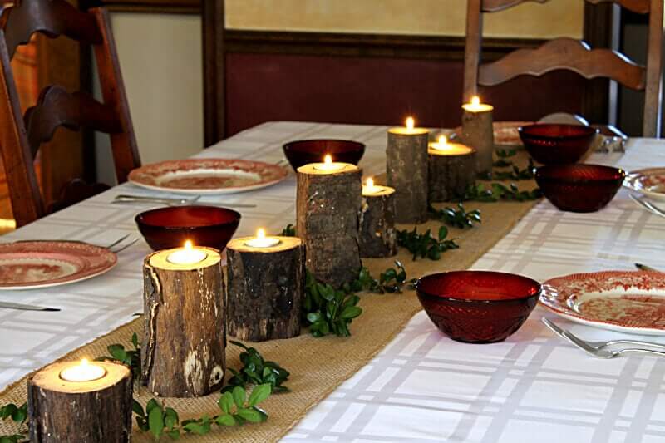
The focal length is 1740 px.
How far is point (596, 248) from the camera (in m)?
2.393
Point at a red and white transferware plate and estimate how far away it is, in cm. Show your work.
Pixel: (207, 175)
Edges: (129, 177), (287, 174)
Size in the image = √((287 − 129)² + (177 − 174)²) = 158 px
Physical size ≈ 25.8 cm
Distance from the camera = focal length × physical size / size in the image = 1740 × 25.8 / 158 = 284.1 cm
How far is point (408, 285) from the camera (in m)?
2.229
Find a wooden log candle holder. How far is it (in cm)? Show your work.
Pixel: (183, 322)
Edges: (183, 396), (188, 242)
Size in the image = √((188 − 183)² + (396 − 242)²) = 154 px
Physical size ≈ 16.9 cm
Distance from the camera = focal length × physical size / size in the image = 1740 × 16.9 / 154 = 190.9 cm
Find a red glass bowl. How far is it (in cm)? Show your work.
Pixel: (477, 304)
Edges: (421, 301), (535, 304)
Size in the image = √((535 − 421)² + (304 − 301)²) = 114 px
Physical size ≈ 13.4 cm
Distance from the camera = focal length × physical size / size in the image = 1740 × 13.4 / 114 = 204.5 cm
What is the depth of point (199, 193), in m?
2.681
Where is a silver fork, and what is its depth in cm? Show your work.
Pixel: (155, 199)
Edges: (113, 199), (197, 200)
Size in the image = √((197 − 113)² + (200 − 199)²) = 84 px
Physical size ≈ 12.9 cm
Distance from the camera = focal length × physical size / size in the image = 1740 × 12.9 / 84 = 267.2 cm
